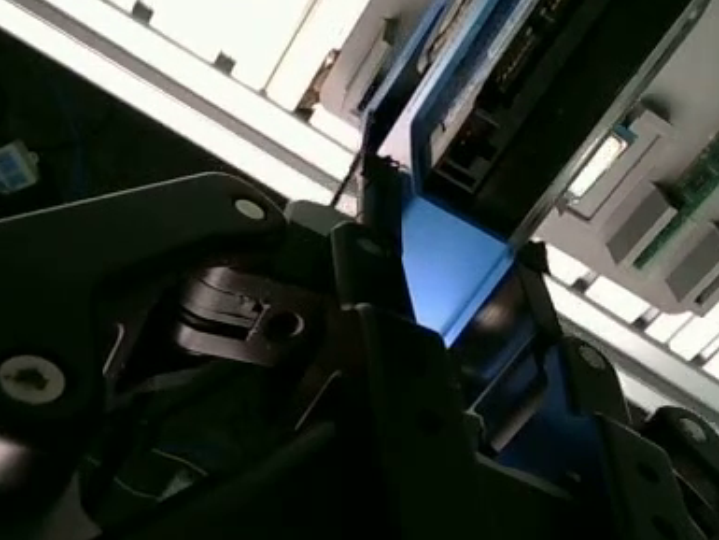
Now find how far the spot at (604, 382) is from the spot at (284, 42). [centimetres] Use a full sentence. -> In the real scene, the spot at (284, 42) and the spot at (604, 382) are separated by 24.3 centimetres, point to point.
Quick one: depth of the spot at (163, 53)? [centimetres] Use a full sentence. -> From the lens, the spot at (163, 53) is about 32.3 centimetres away.
Do you think the spot at (269, 456) or the spot at (495, 141) is closer to the camera? Use a full sentence. -> The spot at (269, 456) and the spot at (495, 141) differ in depth, and the closer of them is the spot at (269, 456).
i need the depth for the spot at (236, 299)
[centimetres] Use a full sentence. -> Along the camera's viewing axis, the spot at (236, 299) is 10.4 centimetres out.
What's the range from the camera to the spot at (284, 42)? [centimetres] Use a full sentence. -> The camera depth at the spot at (284, 42) is 31.7 centimetres.
Camera-to-spot at (318, 28) range? [centimetres] Use a full sentence. -> The spot at (318, 28) appears at a camera distance of 31.4 centimetres.
What's the distance from my viewpoint to the spot at (604, 382)? [centimetres] Use a full sentence. -> By my estimate, the spot at (604, 382) is 11.6 centimetres from the camera.
